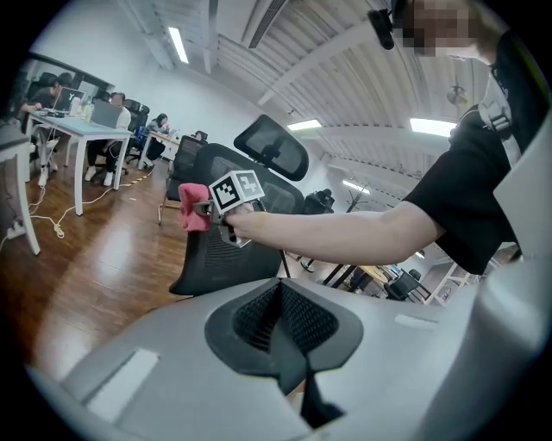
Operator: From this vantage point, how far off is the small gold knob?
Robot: I don't see any small gold knob in this image.
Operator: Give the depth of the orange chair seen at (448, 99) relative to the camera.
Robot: I can't spot any orange chair.
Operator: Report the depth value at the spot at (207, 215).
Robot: The camera is 326 mm from the spot at (207, 215).
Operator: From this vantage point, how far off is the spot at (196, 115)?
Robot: Somewhere near 2493 mm.
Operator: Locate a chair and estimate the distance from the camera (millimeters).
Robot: (214, 263), 404 mm
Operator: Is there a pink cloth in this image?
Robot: Yes.
